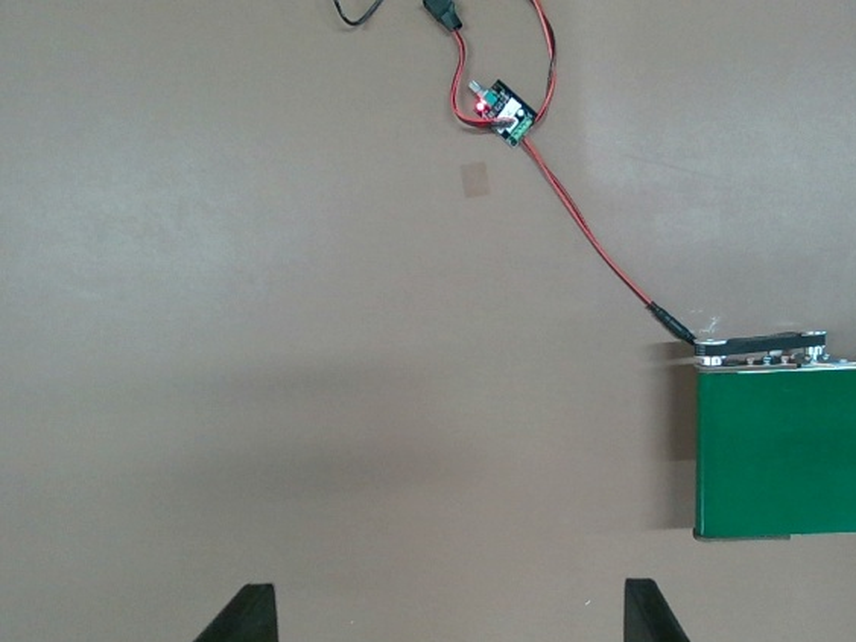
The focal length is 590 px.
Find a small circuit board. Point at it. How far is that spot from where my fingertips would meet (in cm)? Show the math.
Where the fingertips would meet: at (454, 594), depth: about 16.4 cm
Small circuit board: at (497, 102), depth: about 52.3 cm
Forward = object depth - fingertip depth = 52.3 - 16.4 = 35.9 cm
Right of the fingertips: about 1.6 cm
Down from the fingertips: about -30.2 cm
Total distance = sqrt(forward^2 + right^2 + down^2) = sqrt(35.9^2 + 1.6^2 + (-30.2)^2) = 46.9 cm
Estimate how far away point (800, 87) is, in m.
0.517
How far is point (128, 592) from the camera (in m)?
0.632
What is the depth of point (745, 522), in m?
0.515
